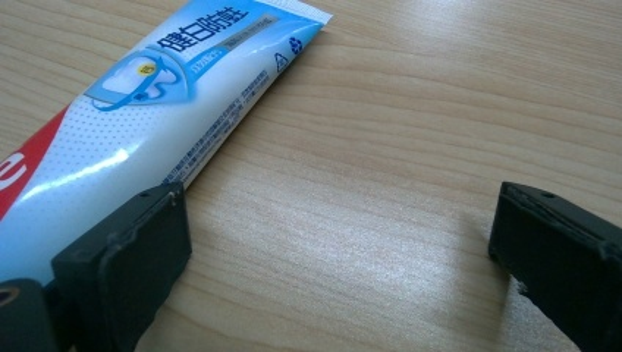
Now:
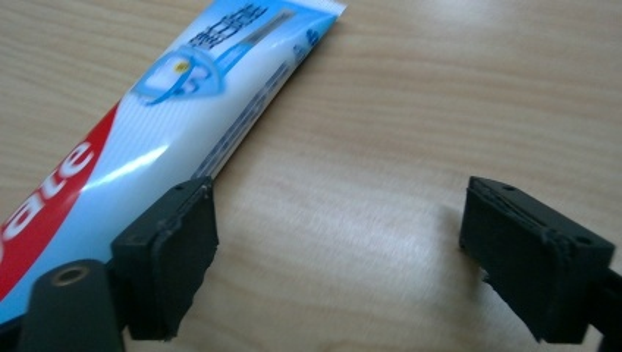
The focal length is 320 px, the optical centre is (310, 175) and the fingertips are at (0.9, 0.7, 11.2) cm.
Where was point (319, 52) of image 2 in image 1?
[302, 62]
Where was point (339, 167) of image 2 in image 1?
[322, 188]
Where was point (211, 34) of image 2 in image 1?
[184, 36]
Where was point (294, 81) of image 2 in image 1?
[273, 92]
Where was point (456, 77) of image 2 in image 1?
[446, 95]
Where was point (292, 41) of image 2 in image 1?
[274, 49]
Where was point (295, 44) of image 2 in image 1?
[277, 52]
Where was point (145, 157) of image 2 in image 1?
[96, 168]
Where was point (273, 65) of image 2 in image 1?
[252, 72]
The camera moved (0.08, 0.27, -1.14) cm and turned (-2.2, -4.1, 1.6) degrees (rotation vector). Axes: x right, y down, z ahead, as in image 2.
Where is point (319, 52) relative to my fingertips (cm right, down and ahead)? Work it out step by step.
Same point in image 1: (302, 62)
Lens distortion: small
Without the rotation = (302, 62) rotated by (2.2, 4.1, -1.6) degrees = (322, 48)
Shift in y = 48 - 52 = -4 px, too small to triangulate
Depth ~ 14.4 cm
Right of the camera = (x - centre x) * depth / focal length = (319 - 310) * 14.4 / 320 = 0.4 cm
Down from the camera = (y - centre y) * depth / focal length = (52 - 175) * 14.4 / 320 = -5.5 cm
From the fingertips = (right, down, depth) - fingertips = (0.4, -5.5, 14.4) - (0.9, 0.7, 11.2) = (-0.5, -6.2, 3.2) cm
If I closed now, would that point be between the fingertips? no
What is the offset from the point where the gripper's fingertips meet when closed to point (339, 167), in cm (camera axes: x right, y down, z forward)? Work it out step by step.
Same point in image 1: (322, 188)
Lens distortion: small
Without the rotation = (322, 188) rotated by (2.2, 4.1, -1.6) degrees = (345, 175)
Shift in y = 175 - 167 = 8 px, too small to triangulate
Depth ~ 12.0 cm
Right of the camera = (x - centre x) * depth / focal length = (339 - 310) * 12.0 / 320 = 1.1 cm
Down from the camera = (y - centre y) * depth / focal length = (167 - 175) * 12.0 / 320 = -0.3 cm
From the fingertips = (right, down, depth) - fingertips = (1.1, -0.3, 12.0) - (0.9, 0.7, 11.2) = (0.2, -1.0, 0.8) cm
If I closed now, would that point be between the fingertips? maybe
